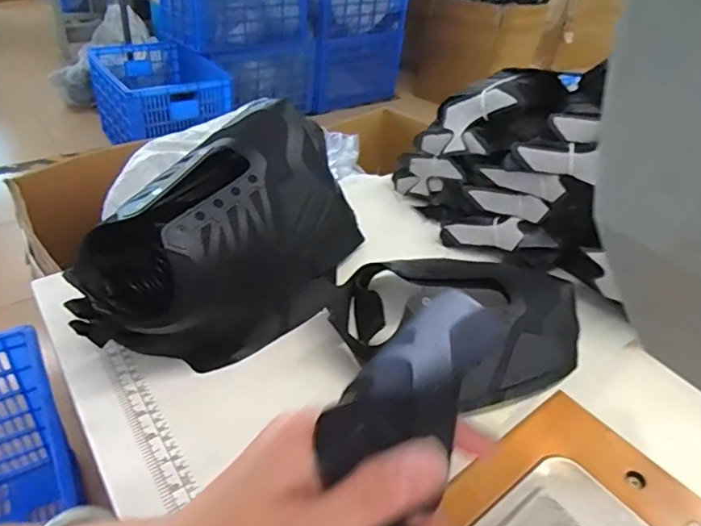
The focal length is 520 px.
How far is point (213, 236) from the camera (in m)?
0.458
